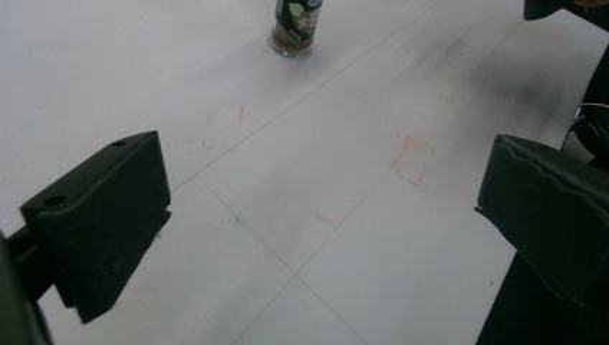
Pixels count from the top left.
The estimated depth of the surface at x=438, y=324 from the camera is 190 mm.
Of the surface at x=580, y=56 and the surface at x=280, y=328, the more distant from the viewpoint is the surface at x=580, y=56.
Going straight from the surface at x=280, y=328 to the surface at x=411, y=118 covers 202 mm.
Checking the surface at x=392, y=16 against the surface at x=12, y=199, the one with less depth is the surface at x=12, y=199.
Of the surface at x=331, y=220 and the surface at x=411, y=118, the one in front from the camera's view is the surface at x=331, y=220.
